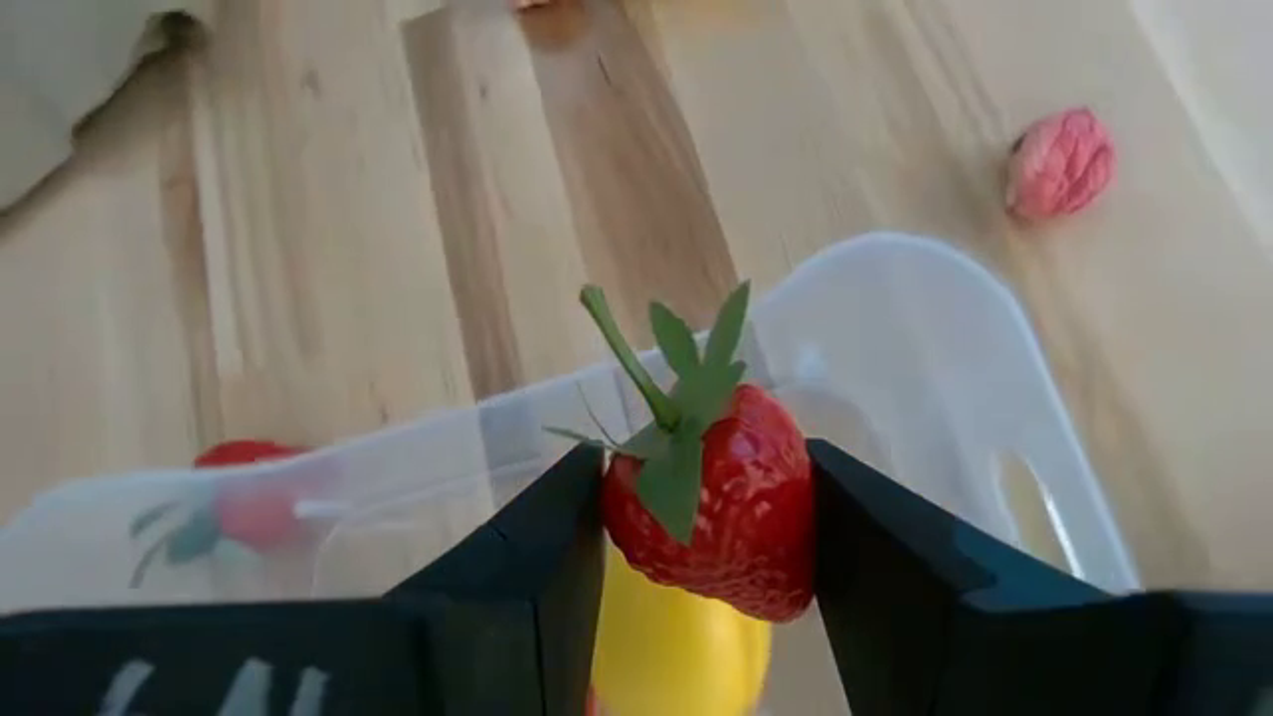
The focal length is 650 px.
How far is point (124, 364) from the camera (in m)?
0.225
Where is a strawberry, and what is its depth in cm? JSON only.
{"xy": [709, 478], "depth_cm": 8.6}
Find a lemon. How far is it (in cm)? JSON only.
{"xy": [683, 649], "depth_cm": 13.4}
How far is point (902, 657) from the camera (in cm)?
6.9
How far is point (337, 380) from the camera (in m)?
0.210
